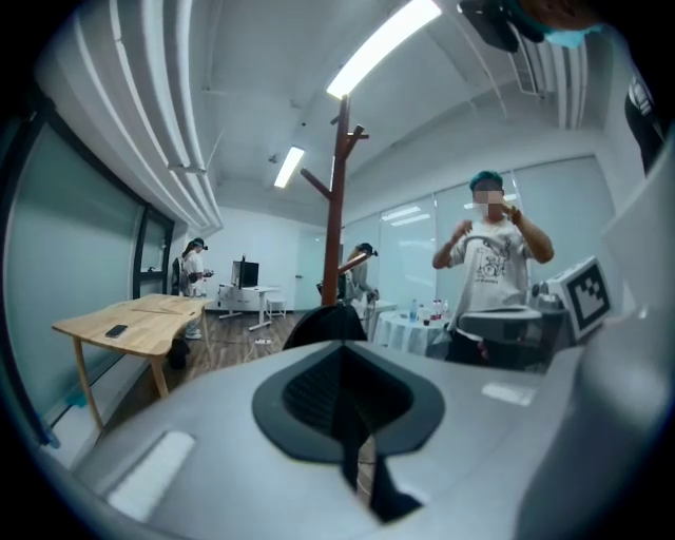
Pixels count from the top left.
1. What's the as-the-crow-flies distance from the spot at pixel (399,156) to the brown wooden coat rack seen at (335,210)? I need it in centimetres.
340.2 centimetres
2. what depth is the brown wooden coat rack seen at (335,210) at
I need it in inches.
14.2 inches
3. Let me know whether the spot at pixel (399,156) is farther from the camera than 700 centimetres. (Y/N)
N
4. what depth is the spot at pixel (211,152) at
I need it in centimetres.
216.9 centimetres
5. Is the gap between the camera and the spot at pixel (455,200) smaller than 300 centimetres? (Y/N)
Y
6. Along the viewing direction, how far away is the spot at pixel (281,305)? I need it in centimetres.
408.5 centimetres
